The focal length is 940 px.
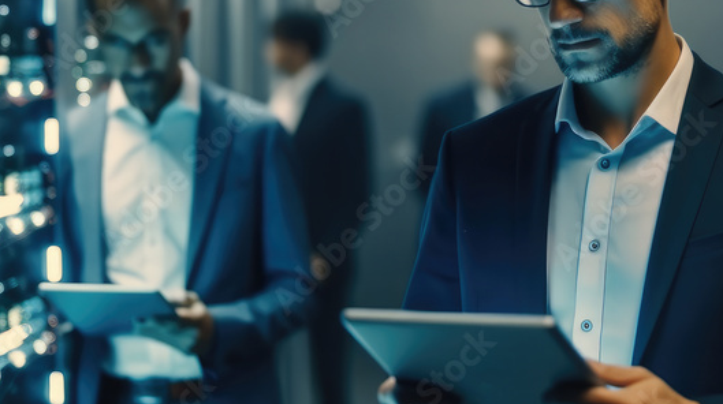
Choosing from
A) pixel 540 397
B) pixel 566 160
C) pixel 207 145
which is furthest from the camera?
pixel 207 145

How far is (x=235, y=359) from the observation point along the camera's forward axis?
278cm

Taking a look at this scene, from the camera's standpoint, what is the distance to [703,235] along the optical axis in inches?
57.3

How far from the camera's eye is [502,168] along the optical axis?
1.69m

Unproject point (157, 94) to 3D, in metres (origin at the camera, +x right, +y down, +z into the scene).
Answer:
(-0.59, -0.32, 2.84)

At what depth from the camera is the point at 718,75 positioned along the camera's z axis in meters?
1.58

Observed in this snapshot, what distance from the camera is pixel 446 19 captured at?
3.01m

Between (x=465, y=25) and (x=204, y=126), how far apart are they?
880mm

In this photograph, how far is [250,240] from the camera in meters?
2.76

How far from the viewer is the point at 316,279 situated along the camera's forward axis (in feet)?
10.3

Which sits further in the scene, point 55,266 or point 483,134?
point 55,266

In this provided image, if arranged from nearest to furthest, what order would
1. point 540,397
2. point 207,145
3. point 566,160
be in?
point 540,397 < point 566,160 < point 207,145

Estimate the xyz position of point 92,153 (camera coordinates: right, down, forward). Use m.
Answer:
(-0.79, -0.15, 2.90)

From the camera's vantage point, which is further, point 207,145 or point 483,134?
point 207,145

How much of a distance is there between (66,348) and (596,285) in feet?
6.92

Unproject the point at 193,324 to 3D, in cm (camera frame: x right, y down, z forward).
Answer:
(-45, 33, 262)

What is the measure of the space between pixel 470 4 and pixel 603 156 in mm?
1514

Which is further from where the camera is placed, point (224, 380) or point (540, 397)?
point (224, 380)

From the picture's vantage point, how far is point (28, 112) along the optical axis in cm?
310

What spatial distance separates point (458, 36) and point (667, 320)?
5.59 feet

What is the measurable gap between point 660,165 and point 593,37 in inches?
9.8

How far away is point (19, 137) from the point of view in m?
3.09

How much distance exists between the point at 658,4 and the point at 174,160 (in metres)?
1.67
